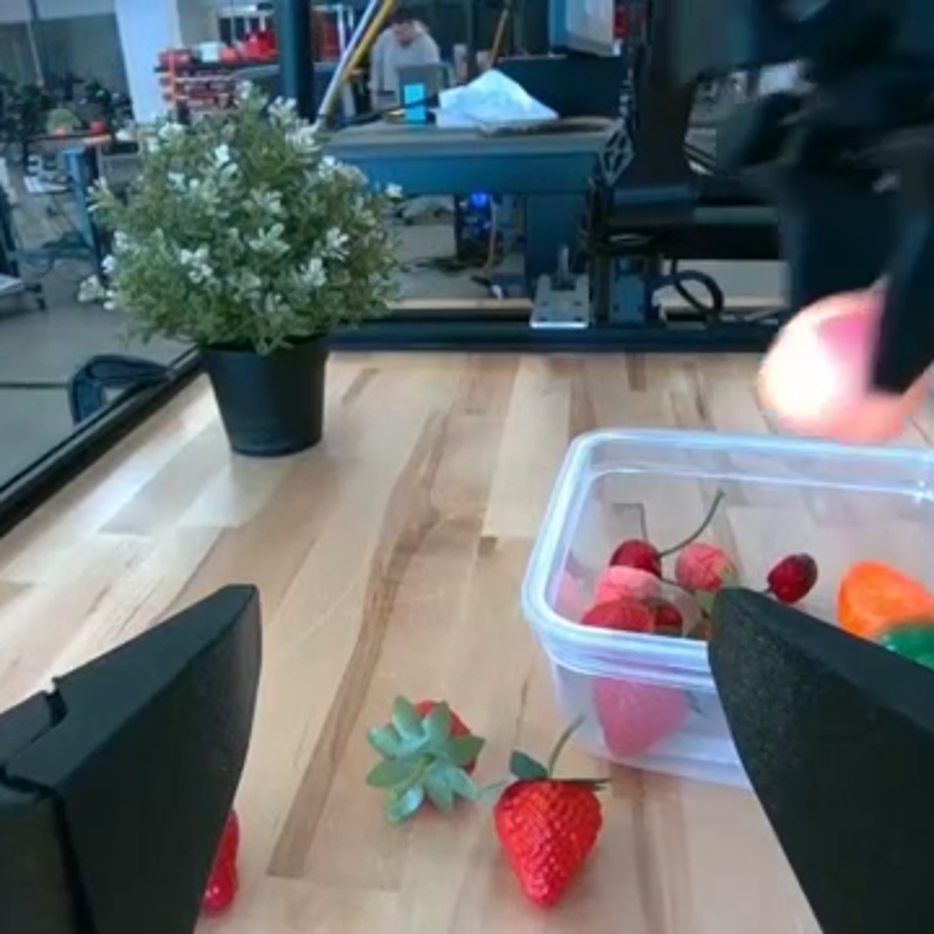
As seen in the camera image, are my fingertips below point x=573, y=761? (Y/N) N.
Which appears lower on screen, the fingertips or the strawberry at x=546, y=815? The strawberry at x=546, y=815.
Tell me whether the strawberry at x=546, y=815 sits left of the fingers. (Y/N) N.
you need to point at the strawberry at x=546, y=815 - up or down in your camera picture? down
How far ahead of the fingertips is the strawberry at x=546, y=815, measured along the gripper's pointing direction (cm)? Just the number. 10.8
